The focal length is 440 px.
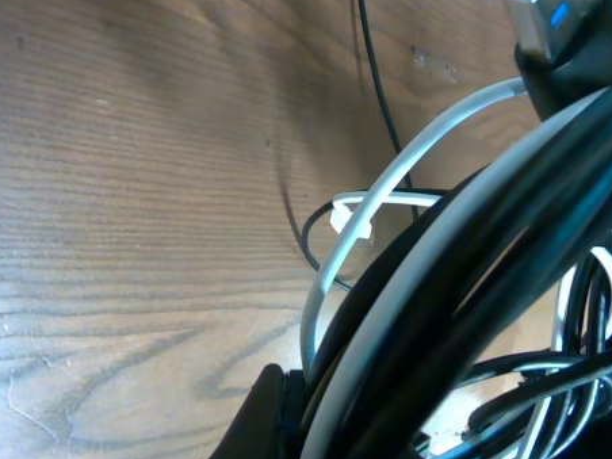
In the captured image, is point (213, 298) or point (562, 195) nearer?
point (562, 195)

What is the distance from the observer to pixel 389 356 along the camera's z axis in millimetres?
66

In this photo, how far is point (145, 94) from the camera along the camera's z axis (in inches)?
8.71

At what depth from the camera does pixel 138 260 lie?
9.45 inches

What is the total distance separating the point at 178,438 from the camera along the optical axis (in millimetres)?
289

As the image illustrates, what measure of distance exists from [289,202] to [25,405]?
18.9cm

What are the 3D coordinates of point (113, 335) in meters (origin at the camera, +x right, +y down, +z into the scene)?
(-0.104, 0.057, 0.239)

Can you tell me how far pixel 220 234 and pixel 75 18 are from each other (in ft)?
0.441

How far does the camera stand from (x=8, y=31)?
17.7 centimetres

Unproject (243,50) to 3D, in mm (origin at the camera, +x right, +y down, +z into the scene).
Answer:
(-36, -103, 255)

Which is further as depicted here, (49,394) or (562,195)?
(49,394)

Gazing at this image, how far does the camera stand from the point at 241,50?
0.255m

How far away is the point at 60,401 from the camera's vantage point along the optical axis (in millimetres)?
228

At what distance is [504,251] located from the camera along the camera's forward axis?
6.5 centimetres

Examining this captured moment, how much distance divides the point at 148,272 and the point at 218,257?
0.046m

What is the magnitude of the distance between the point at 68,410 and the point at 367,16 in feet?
1.043

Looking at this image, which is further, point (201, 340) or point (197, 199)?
point (201, 340)

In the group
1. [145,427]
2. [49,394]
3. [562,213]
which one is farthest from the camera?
[145,427]

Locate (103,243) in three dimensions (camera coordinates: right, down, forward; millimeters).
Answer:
(-102, 7, 224)

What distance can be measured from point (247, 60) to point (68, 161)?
115 mm

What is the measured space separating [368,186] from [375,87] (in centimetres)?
8.0

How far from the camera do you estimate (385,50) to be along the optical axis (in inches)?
13.65

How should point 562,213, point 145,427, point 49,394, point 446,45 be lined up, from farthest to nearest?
point 446,45 → point 145,427 → point 49,394 → point 562,213
